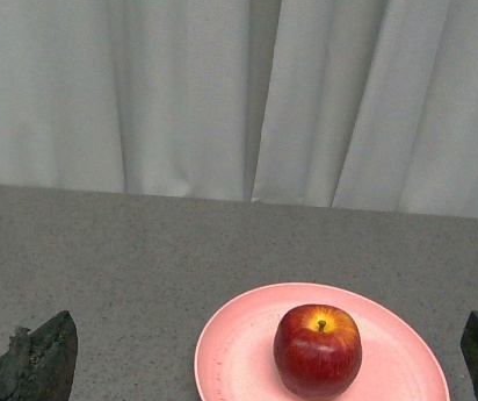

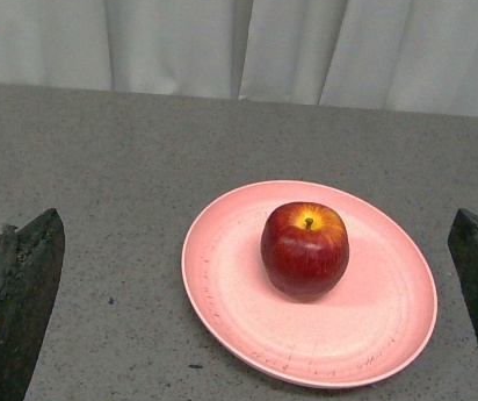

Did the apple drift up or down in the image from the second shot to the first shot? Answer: down
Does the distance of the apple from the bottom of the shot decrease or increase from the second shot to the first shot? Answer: decrease
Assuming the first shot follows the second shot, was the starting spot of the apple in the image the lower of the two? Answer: no
